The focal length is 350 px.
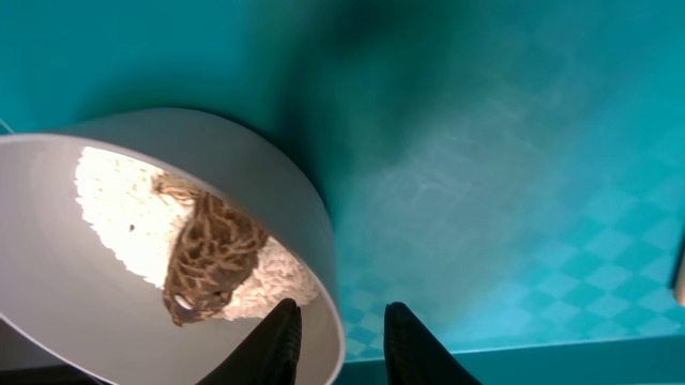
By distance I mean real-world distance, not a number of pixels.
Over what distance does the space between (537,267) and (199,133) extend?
0.420 ft

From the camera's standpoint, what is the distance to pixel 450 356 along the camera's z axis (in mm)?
64

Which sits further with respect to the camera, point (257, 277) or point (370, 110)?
point (257, 277)

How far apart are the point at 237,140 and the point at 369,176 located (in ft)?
0.148

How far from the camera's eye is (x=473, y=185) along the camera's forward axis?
0.116 meters

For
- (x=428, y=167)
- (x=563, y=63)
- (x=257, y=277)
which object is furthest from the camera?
(x=257, y=277)

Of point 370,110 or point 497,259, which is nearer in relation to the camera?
point 370,110

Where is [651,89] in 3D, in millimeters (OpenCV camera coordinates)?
(82, -28, 91)

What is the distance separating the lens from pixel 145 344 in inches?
5.61

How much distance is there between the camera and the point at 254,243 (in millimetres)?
115

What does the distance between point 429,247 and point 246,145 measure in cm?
7.8

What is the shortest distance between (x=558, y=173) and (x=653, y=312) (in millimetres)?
82

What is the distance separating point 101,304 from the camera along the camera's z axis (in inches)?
5.43

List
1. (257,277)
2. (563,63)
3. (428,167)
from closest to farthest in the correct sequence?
(563,63) < (428,167) < (257,277)

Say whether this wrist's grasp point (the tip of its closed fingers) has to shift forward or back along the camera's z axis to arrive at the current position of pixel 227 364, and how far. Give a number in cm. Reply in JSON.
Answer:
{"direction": "back", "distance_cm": 3.5}

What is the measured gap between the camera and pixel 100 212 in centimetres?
13.1

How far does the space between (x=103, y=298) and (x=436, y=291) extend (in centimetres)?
13.7

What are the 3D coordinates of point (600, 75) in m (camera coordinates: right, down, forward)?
(0.068, -0.031, 0.091)

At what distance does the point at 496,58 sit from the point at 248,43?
0.227 ft

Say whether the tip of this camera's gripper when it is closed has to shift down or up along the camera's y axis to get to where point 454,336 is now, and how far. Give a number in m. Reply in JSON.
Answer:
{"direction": "down", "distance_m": 0.034}

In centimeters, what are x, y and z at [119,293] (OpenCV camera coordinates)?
(-9.3, 4.1, 14.3)

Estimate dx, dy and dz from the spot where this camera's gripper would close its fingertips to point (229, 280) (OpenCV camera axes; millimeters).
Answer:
(-38, -4, 24)

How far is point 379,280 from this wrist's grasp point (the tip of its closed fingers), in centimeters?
5.7

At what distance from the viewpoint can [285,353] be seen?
0.249 feet

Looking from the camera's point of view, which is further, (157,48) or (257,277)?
(257,277)

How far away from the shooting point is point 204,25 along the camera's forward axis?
99mm

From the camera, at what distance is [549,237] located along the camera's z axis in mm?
124
